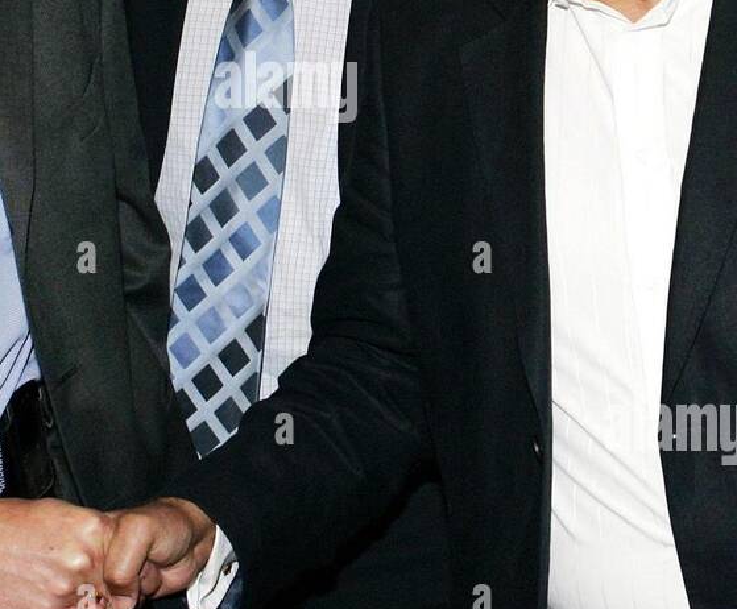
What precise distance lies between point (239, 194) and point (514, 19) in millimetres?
715

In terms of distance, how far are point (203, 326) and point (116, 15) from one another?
564mm

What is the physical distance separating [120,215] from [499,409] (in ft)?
2.12

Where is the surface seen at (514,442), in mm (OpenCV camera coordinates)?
(181, 170, 2268)

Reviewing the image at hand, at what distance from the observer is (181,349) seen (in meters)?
2.92

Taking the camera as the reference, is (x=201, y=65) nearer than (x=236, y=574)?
No

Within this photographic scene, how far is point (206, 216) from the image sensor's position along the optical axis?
290 centimetres

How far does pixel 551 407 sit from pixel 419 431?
1.42 ft

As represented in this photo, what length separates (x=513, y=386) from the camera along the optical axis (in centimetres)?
227

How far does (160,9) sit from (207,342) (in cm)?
57

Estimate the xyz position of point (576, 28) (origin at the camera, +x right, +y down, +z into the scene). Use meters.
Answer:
(0.26, -0.35, 2.27)

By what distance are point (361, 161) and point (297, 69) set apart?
45 cm

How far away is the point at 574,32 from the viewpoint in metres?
2.27

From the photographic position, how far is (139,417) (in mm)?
2550

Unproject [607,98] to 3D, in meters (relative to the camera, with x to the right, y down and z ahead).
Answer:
(0.29, -0.25, 2.22)

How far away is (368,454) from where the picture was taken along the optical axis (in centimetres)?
257

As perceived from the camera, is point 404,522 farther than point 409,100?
Yes

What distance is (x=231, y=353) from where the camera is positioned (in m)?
2.90

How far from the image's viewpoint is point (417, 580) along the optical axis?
3.04m

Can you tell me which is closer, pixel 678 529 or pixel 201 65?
pixel 678 529

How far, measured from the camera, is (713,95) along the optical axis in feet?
6.89
